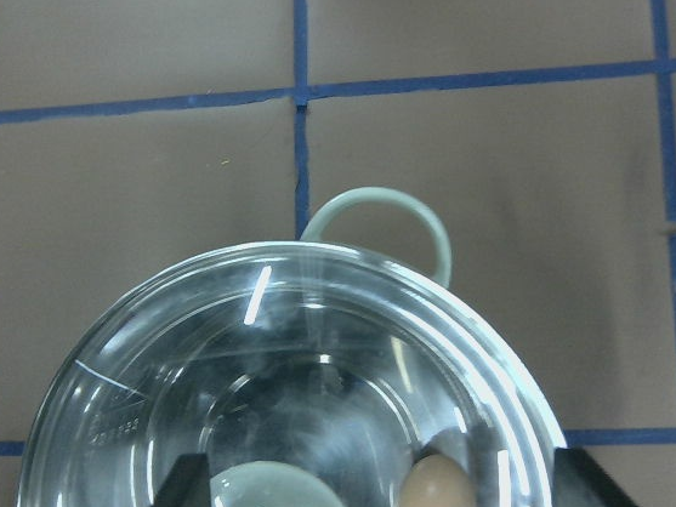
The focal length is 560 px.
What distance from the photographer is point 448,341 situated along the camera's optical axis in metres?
0.249

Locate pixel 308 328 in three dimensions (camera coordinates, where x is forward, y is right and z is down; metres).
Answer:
(0.321, -0.017, 0.043)

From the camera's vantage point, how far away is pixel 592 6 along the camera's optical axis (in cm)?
37.8

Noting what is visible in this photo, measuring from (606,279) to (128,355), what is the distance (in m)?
0.291

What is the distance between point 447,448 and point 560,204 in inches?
6.86

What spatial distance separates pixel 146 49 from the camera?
1.337 feet

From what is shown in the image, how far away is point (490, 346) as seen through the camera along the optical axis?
0.799 feet

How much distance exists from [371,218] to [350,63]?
110mm

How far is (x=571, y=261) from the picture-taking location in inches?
14.37

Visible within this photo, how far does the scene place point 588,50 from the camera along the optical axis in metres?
0.376

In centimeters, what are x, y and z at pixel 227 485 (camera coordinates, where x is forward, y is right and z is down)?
(20.5, -4.0, 8.5)

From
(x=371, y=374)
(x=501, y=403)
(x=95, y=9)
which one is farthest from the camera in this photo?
(x=95, y=9)

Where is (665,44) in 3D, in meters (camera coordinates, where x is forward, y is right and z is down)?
(0.371, 0.218, -0.139)

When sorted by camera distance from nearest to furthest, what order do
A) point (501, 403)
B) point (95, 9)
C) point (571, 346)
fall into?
point (501, 403) < point (571, 346) < point (95, 9)

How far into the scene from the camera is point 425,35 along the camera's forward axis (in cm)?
38.8

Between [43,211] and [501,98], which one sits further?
[43,211]

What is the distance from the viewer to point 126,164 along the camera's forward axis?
402 mm

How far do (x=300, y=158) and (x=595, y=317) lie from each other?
22.2 cm

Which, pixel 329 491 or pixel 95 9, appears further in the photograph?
pixel 95 9

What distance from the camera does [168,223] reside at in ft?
1.296

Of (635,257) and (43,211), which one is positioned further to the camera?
(43,211)

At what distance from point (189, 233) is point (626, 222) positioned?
293 millimetres

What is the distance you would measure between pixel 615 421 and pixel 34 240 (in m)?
0.414
